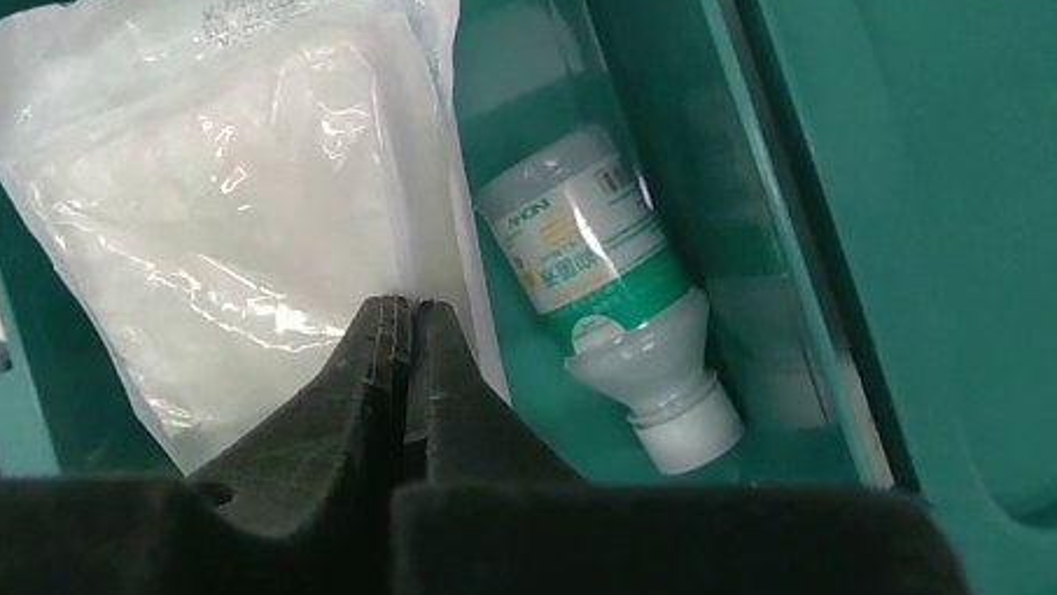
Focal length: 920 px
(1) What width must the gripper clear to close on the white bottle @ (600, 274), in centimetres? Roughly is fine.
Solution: About 4 cm.
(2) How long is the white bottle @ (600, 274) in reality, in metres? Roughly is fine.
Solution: About 0.10 m.
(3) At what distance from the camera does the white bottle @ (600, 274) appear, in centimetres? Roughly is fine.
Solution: About 25 cm.
